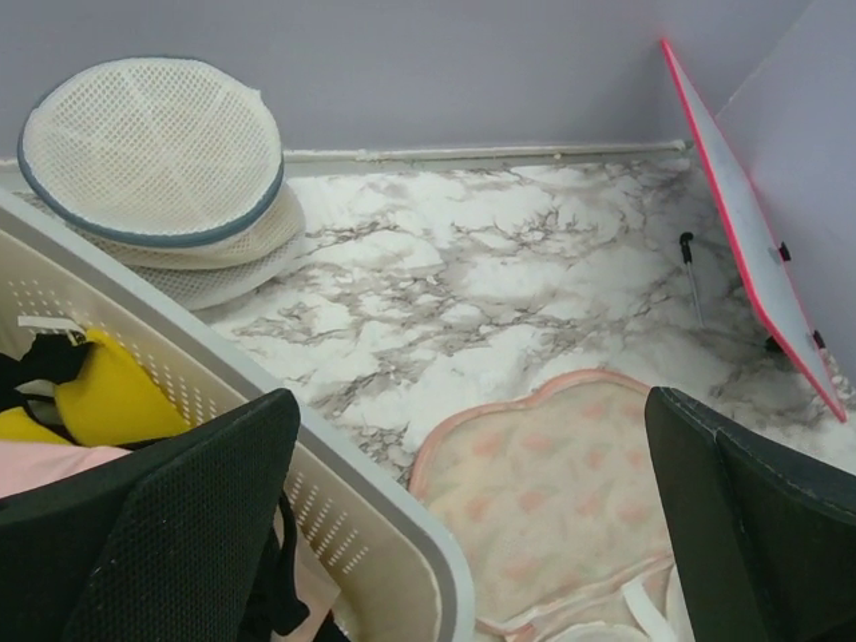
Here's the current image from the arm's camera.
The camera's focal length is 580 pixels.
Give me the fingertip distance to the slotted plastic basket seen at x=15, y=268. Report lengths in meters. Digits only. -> 0.293
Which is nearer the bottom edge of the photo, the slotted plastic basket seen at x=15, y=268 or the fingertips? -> the fingertips
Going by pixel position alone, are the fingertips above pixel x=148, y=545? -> yes
